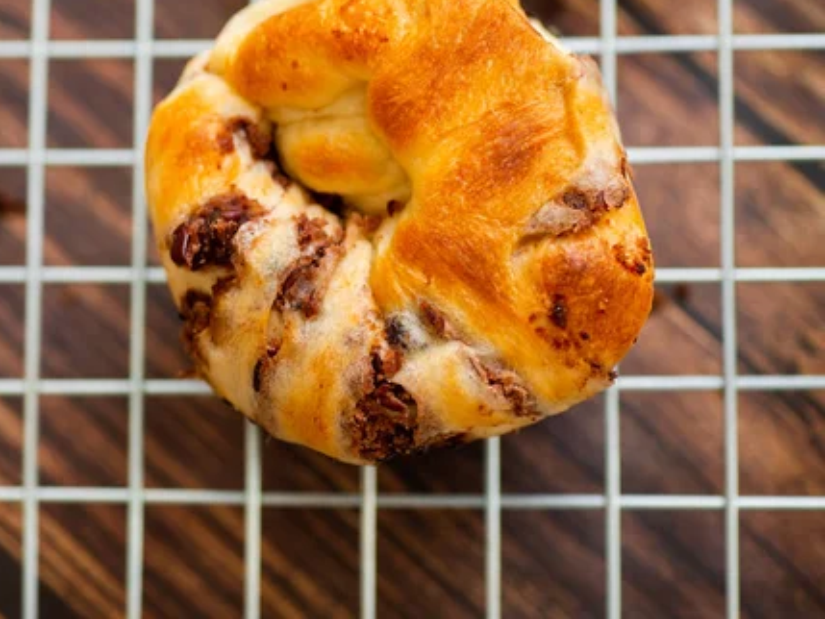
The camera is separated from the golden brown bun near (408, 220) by 11.2 inches.
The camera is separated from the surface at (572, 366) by 11.1 inches.
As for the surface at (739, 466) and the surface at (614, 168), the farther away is the surface at (739, 466).
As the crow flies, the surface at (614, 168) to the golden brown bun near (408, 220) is 1.5 inches.
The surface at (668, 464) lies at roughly 13.1 inches from the camera.
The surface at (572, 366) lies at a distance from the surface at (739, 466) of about 2.9 inches.
